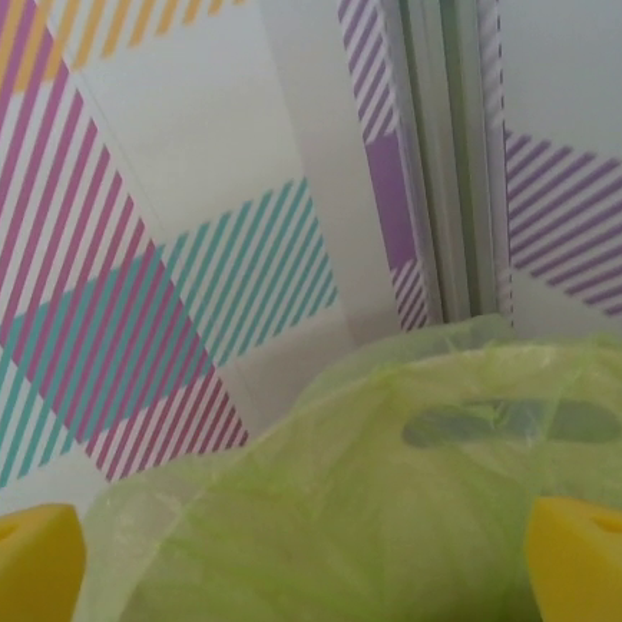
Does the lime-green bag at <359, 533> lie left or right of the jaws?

right

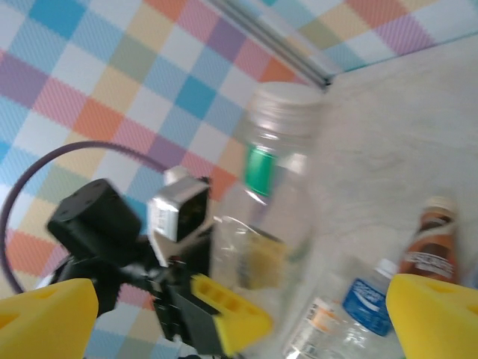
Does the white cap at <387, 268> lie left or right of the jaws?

right

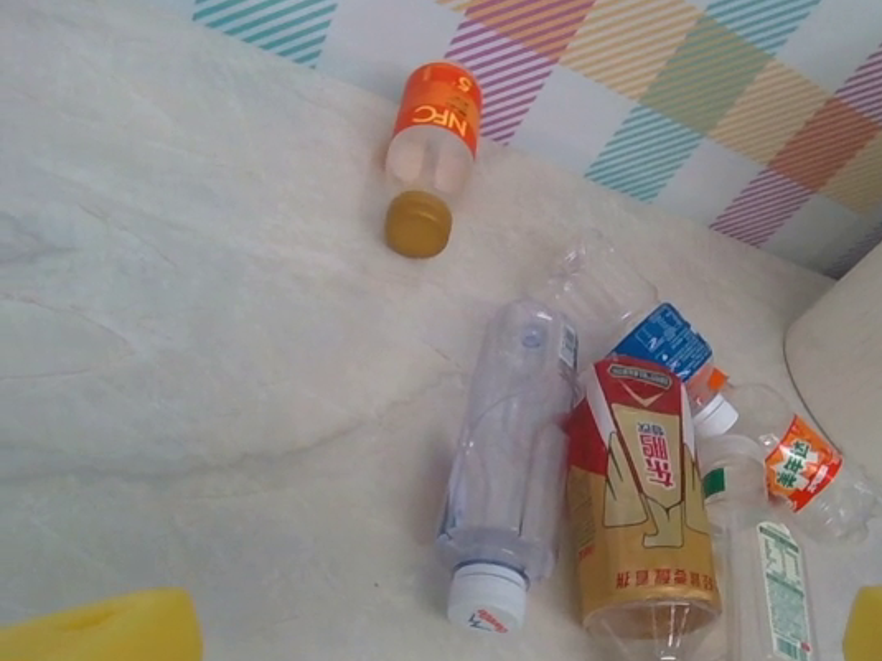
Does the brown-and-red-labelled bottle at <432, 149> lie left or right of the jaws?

left

